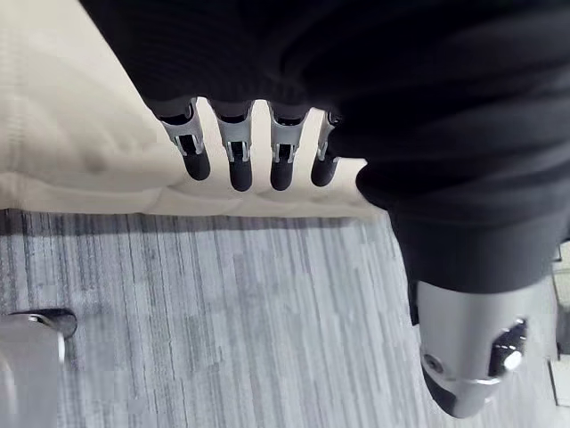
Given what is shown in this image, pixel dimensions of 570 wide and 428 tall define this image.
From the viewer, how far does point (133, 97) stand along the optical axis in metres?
0.266

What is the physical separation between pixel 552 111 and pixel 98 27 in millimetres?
92

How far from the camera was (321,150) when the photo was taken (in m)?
0.147

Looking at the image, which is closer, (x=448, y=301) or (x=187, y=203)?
(x=448, y=301)

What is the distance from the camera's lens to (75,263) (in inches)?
22.59

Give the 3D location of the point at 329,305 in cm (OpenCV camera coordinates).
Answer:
(14.4, 32.7, 106.1)

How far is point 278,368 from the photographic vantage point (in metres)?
0.843

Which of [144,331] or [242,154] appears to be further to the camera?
[144,331]

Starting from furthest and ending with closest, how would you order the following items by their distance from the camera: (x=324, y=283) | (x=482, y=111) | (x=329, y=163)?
(x=324, y=283)
(x=329, y=163)
(x=482, y=111)

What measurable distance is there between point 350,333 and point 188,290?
27.88 inches

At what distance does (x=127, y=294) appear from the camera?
0.628 metres

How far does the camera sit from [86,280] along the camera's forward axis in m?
0.582

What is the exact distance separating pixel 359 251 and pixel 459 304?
4.144 feet

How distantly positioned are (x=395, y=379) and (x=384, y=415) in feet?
0.559

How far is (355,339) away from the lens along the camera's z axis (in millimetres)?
1127

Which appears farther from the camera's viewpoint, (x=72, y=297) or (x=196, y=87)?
(x=72, y=297)

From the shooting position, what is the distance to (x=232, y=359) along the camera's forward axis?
2.471 feet

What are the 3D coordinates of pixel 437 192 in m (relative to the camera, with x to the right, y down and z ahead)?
(0.028, -0.006, 0.053)

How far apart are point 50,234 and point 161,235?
8.45 inches

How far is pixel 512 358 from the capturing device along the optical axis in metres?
0.062

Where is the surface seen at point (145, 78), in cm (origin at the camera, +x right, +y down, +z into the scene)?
(-4.2, -4.1, 7.8)

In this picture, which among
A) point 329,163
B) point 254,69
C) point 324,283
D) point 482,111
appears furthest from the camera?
point 324,283
